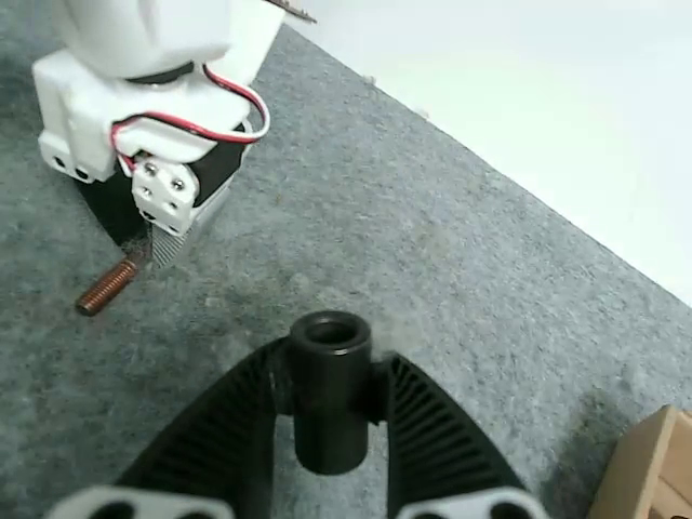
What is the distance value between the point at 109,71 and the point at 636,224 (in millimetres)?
409

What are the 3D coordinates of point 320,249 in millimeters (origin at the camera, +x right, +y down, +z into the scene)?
(-23, -7, 290)

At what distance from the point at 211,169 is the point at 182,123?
25 mm

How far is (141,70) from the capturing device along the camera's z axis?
0.15 meters

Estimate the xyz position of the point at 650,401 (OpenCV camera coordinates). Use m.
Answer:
(0.186, 0.090, 0.311)

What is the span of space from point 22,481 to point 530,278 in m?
0.31

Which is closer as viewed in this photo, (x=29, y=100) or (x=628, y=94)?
(x=29, y=100)

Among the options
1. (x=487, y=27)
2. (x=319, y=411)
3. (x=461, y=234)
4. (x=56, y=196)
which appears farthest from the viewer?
(x=487, y=27)

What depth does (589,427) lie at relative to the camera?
275 millimetres

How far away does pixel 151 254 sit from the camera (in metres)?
0.23

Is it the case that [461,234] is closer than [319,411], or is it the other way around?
[319,411]

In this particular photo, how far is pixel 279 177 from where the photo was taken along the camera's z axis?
0.32 m

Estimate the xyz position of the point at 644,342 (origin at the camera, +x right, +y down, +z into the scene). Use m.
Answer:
(0.207, 0.059, 0.354)

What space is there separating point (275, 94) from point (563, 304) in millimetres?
273

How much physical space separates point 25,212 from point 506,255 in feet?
0.98

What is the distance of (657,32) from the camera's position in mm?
353

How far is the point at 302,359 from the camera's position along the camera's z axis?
0.12 meters

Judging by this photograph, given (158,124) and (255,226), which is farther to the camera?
(255,226)

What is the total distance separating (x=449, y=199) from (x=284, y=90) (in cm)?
16.3

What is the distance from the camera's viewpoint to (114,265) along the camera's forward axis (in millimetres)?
229

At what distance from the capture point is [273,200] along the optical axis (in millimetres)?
304

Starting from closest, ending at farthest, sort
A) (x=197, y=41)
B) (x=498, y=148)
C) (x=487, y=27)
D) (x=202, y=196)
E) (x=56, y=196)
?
1. (x=197, y=41)
2. (x=202, y=196)
3. (x=56, y=196)
4. (x=487, y=27)
5. (x=498, y=148)

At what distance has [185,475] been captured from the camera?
0.08 metres
